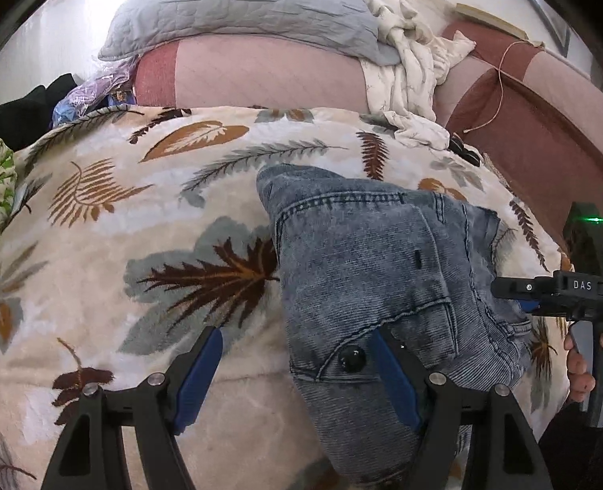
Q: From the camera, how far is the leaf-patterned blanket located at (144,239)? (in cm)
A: Around 18.6 centimetres.
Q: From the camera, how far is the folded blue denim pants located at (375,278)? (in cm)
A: Around 12.8 centimetres.
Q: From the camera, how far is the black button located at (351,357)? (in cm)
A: Around 10.8 centimetres.
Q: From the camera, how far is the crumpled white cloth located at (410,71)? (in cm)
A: Around 44.7 centimetres.
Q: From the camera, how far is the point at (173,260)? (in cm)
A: Around 17.9 centimetres.
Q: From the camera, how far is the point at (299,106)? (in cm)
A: Around 46.5 centimetres.
